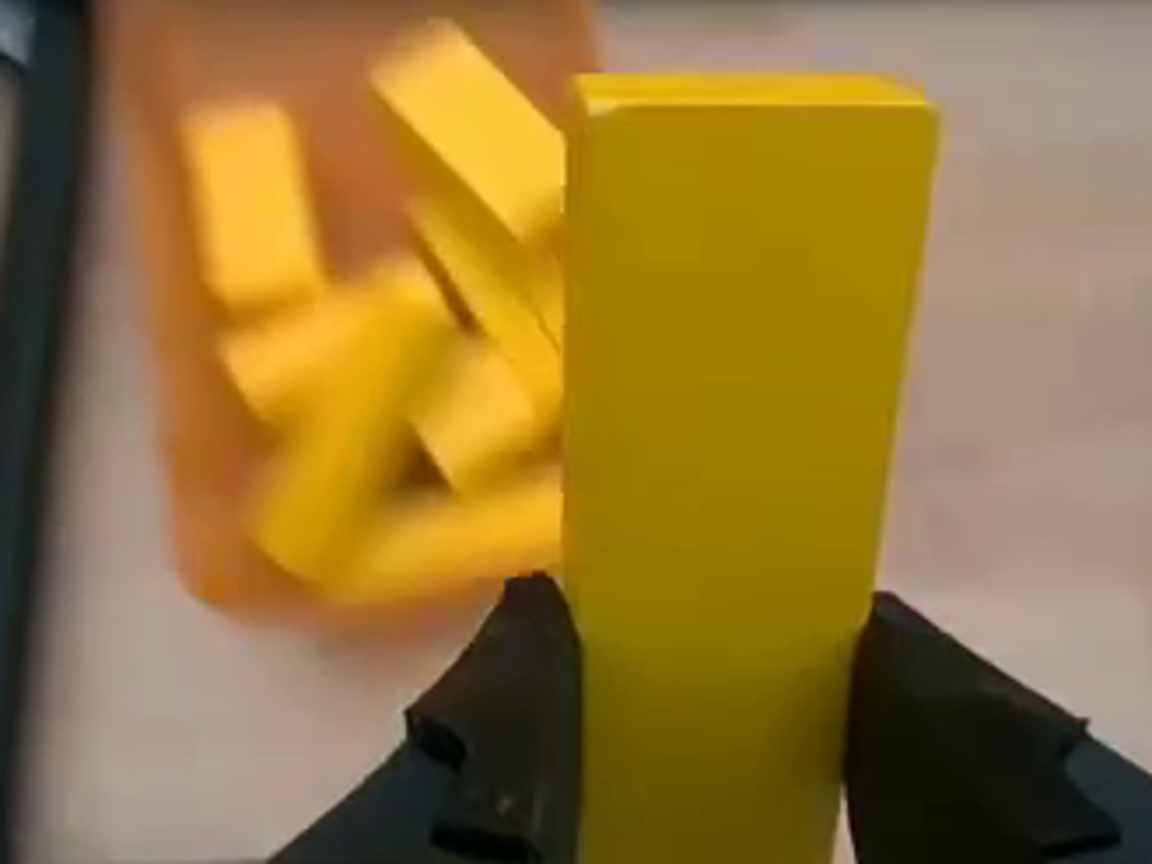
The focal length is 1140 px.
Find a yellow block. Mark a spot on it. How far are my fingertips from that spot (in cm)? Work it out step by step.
Where the fingertips would meet: pixel (702, 662), depth ≈ 11.0 cm
Yellow block: pixel (747, 201), depth ≈ 8.0 cm
Ahead = object depth − fingertip depth = 8.0 − 11.0 = -3.0 cm
Right of the fingertips ≈ 0.0 cm
Down from the fingertips ≈ -3.8 cm
Distance = √(ahead² + right² + down²) = √((-3.0)² + 0.0² + (-3.8)²) = 4.8 cm
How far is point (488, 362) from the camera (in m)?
0.304
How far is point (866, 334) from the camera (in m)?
0.085
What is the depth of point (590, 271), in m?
0.082
